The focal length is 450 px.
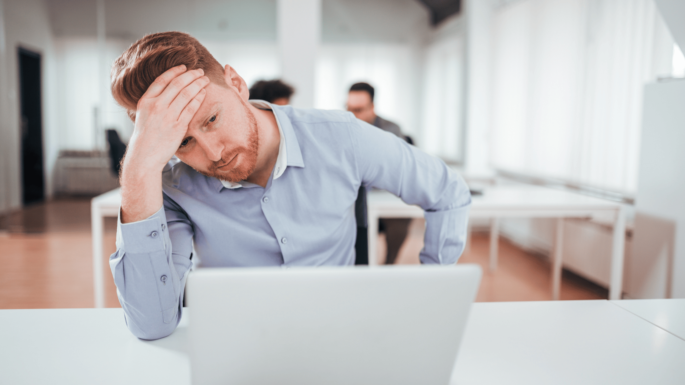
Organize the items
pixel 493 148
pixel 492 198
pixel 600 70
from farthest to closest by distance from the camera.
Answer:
pixel 493 148 → pixel 600 70 → pixel 492 198

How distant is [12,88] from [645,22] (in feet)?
19.8

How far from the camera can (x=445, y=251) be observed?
1.18m

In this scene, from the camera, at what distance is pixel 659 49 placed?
2.61 meters

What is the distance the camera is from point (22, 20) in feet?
16.2

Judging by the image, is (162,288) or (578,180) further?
(578,180)

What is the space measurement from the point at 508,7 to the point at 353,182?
4007 mm

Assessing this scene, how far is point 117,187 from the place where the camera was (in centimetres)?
504

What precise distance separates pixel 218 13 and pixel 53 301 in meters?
3.27

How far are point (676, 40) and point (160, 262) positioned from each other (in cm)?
193

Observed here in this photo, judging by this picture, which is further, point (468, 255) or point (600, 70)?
point (468, 255)

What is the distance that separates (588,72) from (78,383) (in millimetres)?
3517

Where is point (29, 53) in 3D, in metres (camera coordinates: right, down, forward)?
(-3.56, -1.59, 5.12)

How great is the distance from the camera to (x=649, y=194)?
2.33m

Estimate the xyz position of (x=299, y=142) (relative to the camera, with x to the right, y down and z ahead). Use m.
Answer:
(-0.11, -0.13, 1.13)

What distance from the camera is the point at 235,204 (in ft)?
3.49

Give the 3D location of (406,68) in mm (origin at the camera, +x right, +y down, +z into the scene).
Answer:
(675, -1310, 4773)

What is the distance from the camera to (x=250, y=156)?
1021 millimetres

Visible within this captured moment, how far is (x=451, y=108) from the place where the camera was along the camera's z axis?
4.91m

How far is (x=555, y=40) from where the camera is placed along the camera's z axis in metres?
3.60

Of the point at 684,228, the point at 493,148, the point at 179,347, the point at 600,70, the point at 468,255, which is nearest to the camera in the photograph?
the point at 179,347

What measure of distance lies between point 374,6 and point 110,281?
11.6 feet

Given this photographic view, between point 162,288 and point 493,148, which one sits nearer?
point 162,288
